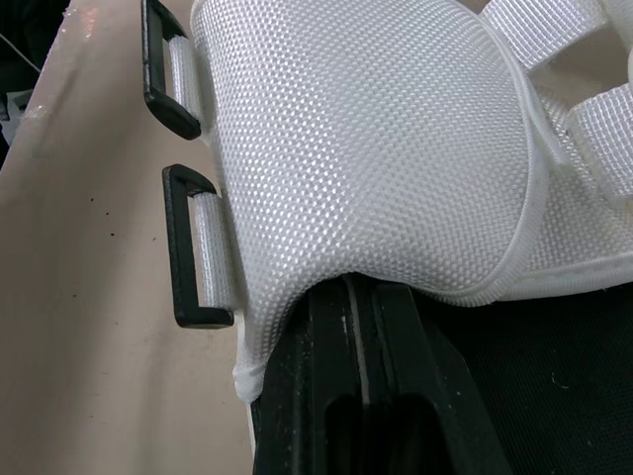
Prompt: Is it the case that the surface at 36,376 lies farther from the camera than the surface at 239,40?
Response: Yes

Prompt: dist the surface at 36,376 to the surface at 152,442 in cm?
Response: About 4.9cm

Prompt: Of the surface at 581,332 and the surface at 289,209, which sits deeper in the scene?
Response: The surface at 581,332

Prompt: For this image, determine the depth of the surface at 152,442. Give it in cm.
Response: About 10.7cm

Prompt: How far does the surface at 130,278 lie from the point of view of this shot in cm?
Response: About 13.7cm

Prompt: How far is the surface at 546,201 from where the picture was taken in cm?
Response: About 9.2cm

